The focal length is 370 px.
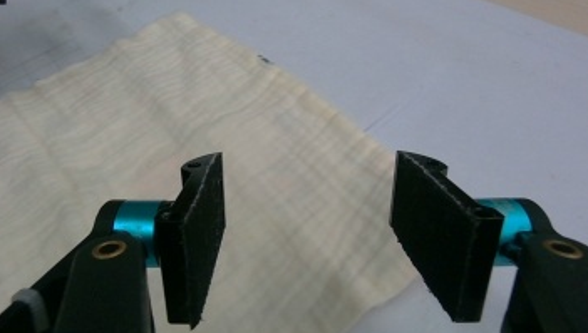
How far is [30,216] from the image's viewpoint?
0.204 metres

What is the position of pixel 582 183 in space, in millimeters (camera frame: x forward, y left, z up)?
(191, -144, -8)

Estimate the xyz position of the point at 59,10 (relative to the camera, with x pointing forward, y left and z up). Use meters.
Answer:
(0.351, 0.237, 0.158)

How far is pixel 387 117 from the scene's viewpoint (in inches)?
8.95

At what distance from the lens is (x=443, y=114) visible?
0.226 metres

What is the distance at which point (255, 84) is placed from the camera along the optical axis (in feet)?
0.841

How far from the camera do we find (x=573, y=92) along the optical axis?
0.746 feet

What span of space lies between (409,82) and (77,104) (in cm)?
23.8

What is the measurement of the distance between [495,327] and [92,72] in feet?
1.019

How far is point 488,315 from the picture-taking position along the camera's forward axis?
15.7cm

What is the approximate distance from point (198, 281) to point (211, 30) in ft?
0.885

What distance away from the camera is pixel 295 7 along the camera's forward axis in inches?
12.25

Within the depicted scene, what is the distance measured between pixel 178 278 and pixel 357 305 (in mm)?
113

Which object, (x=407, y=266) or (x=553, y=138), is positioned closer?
(x=407, y=266)

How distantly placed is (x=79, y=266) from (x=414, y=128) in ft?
0.650

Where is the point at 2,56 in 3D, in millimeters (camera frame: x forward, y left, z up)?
(311, 264, 100)

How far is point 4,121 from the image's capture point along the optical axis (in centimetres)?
25.7

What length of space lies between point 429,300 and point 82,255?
14.5cm

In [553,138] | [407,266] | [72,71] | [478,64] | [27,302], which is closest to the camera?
[27,302]

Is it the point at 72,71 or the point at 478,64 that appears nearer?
the point at 478,64

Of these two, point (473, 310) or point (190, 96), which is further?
point (190, 96)

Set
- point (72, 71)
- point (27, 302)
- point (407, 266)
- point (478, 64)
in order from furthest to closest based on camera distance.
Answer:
point (72, 71) > point (478, 64) > point (407, 266) > point (27, 302)

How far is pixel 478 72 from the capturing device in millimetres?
245
